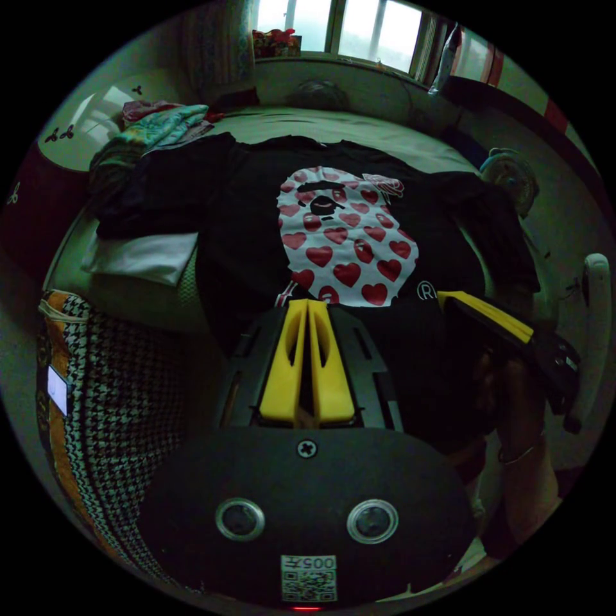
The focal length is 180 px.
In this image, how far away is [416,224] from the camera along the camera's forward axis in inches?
11.14

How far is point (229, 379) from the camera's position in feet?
0.232

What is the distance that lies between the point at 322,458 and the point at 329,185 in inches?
15.14

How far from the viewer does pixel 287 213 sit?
0.885 feet

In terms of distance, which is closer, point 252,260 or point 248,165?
point 252,260

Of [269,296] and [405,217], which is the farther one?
[405,217]

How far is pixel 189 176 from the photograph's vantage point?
23.0cm

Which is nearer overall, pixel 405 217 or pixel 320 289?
pixel 320 289

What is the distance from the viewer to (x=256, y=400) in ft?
0.212

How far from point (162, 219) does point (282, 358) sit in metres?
0.327

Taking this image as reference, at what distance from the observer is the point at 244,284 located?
0.223 meters

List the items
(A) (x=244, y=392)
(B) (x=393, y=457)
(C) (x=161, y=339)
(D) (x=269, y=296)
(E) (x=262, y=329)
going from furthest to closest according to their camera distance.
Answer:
(C) (x=161, y=339) > (D) (x=269, y=296) > (E) (x=262, y=329) > (A) (x=244, y=392) > (B) (x=393, y=457)

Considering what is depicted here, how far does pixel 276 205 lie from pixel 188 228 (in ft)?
0.502

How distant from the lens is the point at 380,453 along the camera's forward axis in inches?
1.74

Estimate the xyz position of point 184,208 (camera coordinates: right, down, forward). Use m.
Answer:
(-0.214, -0.177, 0.230)

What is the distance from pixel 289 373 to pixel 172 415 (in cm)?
62.6

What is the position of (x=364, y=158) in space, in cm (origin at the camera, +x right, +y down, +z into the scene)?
(14.2, -40.8, 35.7)

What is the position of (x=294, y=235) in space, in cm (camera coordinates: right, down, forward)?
(-2.4, -11.8, 25.7)

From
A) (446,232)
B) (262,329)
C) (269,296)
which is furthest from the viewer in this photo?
(446,232)

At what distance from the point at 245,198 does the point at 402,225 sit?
0.284m

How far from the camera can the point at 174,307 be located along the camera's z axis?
23.4 centimetres

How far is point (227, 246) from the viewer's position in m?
0.237

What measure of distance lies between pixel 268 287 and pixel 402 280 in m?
0.190
